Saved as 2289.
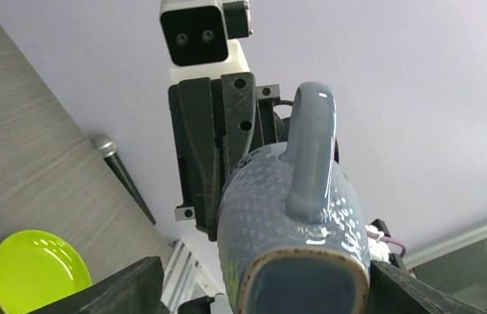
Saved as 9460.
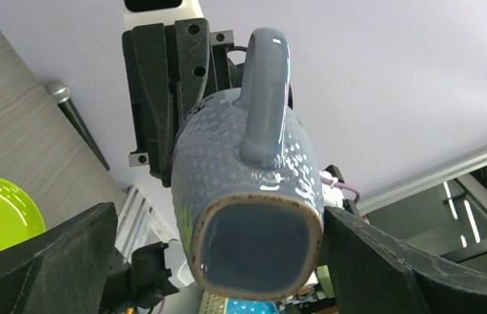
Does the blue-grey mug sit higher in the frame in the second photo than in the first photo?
Yes.
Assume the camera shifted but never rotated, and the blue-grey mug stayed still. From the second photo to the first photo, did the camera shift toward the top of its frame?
Yes.
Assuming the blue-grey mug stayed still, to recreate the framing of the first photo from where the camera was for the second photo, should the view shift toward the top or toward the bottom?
Toward the top.
